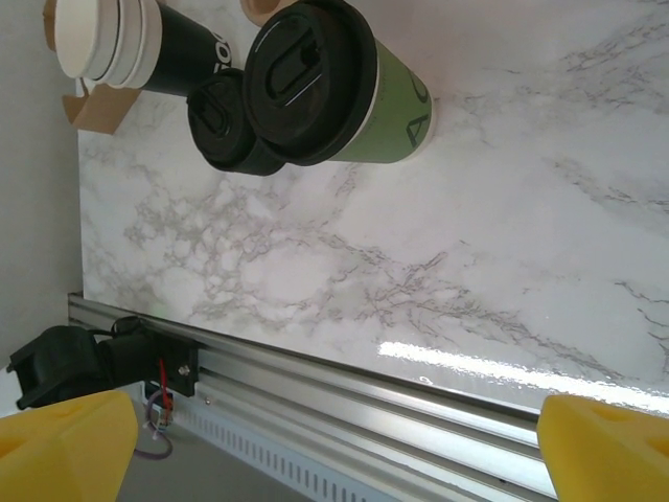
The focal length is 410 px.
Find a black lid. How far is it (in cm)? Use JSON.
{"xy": [224, 136], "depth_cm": 35.1}
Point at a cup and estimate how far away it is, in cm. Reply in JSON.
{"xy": [330, 96], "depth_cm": 19.6}
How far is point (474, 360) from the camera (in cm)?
28.4
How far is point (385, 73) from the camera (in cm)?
21.0
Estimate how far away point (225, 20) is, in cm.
43.6
